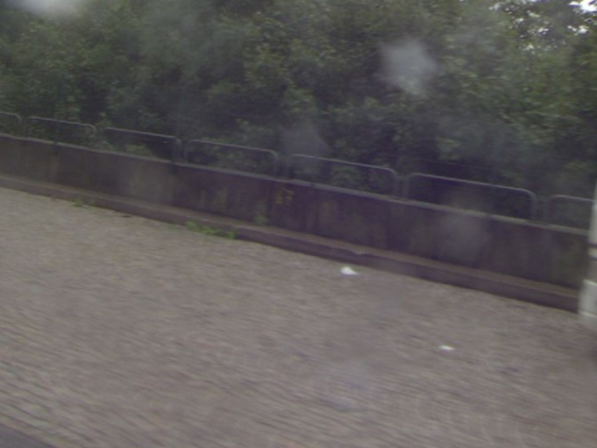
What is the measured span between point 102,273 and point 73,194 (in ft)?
21.4

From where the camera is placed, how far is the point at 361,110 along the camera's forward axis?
1691cm

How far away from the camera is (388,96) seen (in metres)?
18.8

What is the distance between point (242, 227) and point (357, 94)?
6.53 m

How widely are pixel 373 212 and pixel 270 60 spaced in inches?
225

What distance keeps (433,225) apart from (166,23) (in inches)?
474

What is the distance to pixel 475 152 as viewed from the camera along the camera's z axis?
15273mm

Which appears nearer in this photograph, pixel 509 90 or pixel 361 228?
pixel 361 228

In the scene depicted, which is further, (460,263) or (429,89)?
(429,89)

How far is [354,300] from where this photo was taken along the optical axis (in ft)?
29.0

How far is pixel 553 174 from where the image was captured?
17.4m

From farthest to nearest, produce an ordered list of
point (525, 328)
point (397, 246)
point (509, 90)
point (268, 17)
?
point (268, 17) > point (509, 90) > point (397, 246) > point (525, 328)

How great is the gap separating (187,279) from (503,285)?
4.05 metres

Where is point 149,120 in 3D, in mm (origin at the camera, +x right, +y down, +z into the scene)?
(-3330, -2248, 19625)

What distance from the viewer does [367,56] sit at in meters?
17.8

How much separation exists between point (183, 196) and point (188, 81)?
544 cm

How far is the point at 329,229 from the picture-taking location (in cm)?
1278

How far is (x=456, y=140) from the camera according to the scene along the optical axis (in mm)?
14335

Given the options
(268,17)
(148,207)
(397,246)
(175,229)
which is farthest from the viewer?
(268,17)

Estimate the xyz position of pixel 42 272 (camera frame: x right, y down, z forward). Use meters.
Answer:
(-2.33, 0.41, 8.19)

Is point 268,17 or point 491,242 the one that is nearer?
point 491,242

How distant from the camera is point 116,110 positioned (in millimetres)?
19874

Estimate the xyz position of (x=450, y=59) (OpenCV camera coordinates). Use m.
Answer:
(2.65, -2.77, 14.79)
